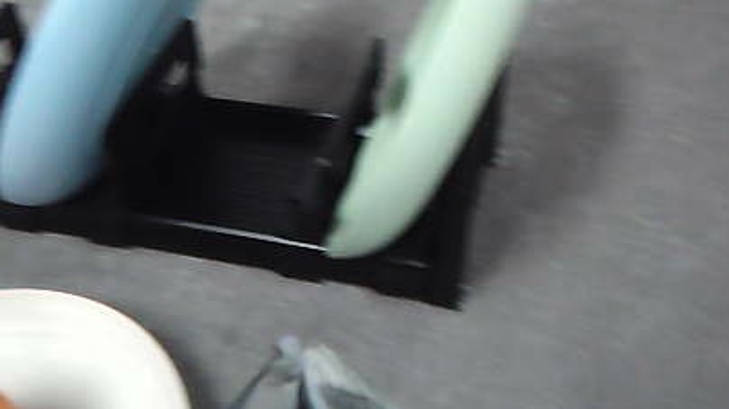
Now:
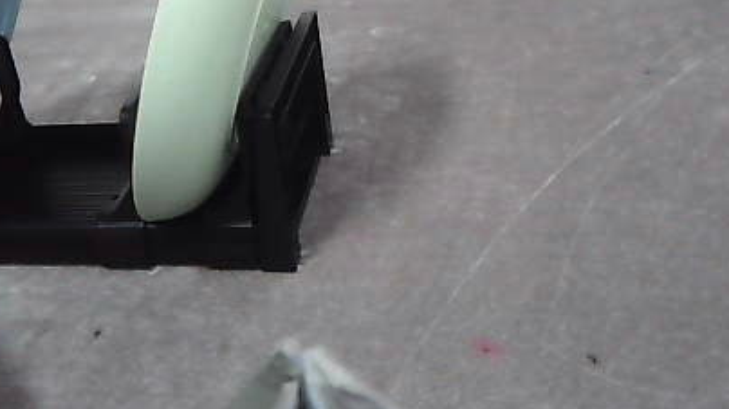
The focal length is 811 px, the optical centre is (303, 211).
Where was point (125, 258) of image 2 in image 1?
[300, 271]
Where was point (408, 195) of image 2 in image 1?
[572, 233]
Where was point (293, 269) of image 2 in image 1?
[456, 307]
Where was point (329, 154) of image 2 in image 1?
[494, 166]
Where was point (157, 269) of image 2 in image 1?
[329, 285]
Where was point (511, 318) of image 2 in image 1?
[665, 403]
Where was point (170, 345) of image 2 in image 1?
hidden
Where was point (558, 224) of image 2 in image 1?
[721, 296]
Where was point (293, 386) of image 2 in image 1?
on the gripper
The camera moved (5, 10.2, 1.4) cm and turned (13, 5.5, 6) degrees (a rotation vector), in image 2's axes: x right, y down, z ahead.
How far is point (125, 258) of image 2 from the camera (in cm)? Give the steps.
In image 1: (300, 271)
Lens distortion: small
Corrected for the turn = (300, 271) rotated by (-13, -5.5, -6) degrees = (236, 467)
Disparity in y = 467 - 258 = 209 px
Pixels from centre = 467 - 211 = 256 px
Depth = (focal length * move down - pixels from centre * move ahead) / disparity = (811 * 10.2 - 256 * 1.4) / 209 = (8272.2 - 358.4) / 209 = 7913.8 / 209 = 37.9 cm
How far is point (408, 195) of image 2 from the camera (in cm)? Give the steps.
In image 1: (572, 233)
Lens distortion: small
Corrected for the turn = (572, 233) rotated by (-13, -5.5, -6) degrees = (505, 393)
Disparity in y = 393 - 195 = 198 px
Pixels from centre = 393 - 211 = 182 px
Depth = (focal length * move down - pixels from centre * move ahead) / disparity = (811 * 10.2 - 182 * 1.4) / 198 = (8272.2 - 254.8) / 198 = 8017.4 / 198 = 40.5 cm
